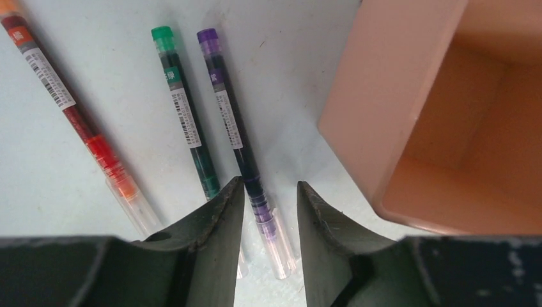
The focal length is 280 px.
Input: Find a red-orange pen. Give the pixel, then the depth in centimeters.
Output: x=70, y=109, 13.6 cm
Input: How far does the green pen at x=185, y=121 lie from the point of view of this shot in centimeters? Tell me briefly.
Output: About 13.8 cm from the camera.
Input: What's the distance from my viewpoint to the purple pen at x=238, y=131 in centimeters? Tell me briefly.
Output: Depth: 14.3 cm.
